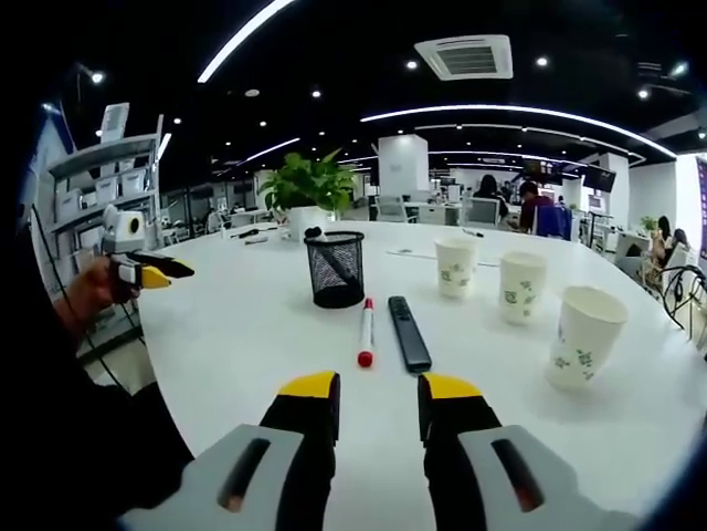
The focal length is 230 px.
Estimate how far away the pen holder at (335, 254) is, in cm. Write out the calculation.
Real span ≈ 7.5 cm
Opposite edges: (309, 270), (361, 269)
Span in the image = √((361 − 309)² + (270 − 269)²) = 52 px
Distance = focal length × real span / span in the image = 230 × 7.5 / 52 = 33.2 cm
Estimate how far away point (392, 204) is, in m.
3.45
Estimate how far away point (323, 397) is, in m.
0.08
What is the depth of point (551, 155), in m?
4.28
